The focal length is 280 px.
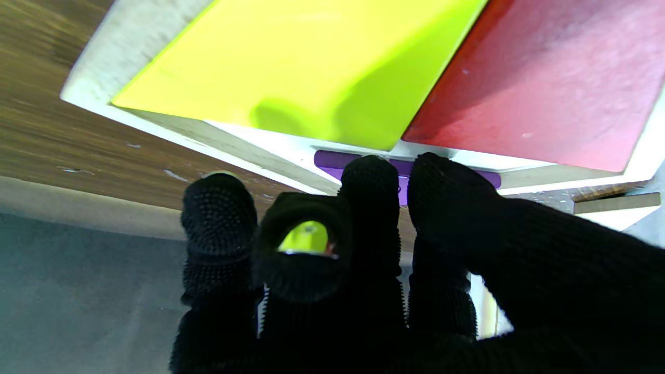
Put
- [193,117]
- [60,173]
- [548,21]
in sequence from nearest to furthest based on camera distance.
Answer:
1. [548,21]
2. [193,117]
3. [60,173]

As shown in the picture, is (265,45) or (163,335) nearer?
(265,45)

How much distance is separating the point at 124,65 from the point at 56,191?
0.276 metres

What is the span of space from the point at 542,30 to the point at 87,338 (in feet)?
1.282

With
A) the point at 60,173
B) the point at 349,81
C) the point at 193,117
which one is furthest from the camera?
the point at 60,173

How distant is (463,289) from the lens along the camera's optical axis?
0.111m

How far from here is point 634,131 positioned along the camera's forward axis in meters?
0.083

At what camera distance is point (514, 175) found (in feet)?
0.485

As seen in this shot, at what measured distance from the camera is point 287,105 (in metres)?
0.083

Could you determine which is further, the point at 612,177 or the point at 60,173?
the point at 60,173

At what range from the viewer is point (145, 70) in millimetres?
73

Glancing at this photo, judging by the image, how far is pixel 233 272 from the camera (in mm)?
92

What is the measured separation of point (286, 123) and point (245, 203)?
28mm

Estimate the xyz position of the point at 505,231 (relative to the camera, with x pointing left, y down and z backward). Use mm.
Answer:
(-37, 11, -63)

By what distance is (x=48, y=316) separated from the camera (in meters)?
0.252

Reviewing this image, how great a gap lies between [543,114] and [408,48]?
0.152 ft

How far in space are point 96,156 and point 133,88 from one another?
12.6 cm

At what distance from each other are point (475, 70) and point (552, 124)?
0.037m

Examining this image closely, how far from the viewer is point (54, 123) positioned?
131 millimetres

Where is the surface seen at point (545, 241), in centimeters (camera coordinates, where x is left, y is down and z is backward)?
(-4.1, 1.1, -5.7)

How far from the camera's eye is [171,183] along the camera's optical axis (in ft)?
0.712

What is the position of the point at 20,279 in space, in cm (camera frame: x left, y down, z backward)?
(28.3, 8.4, -24.6)
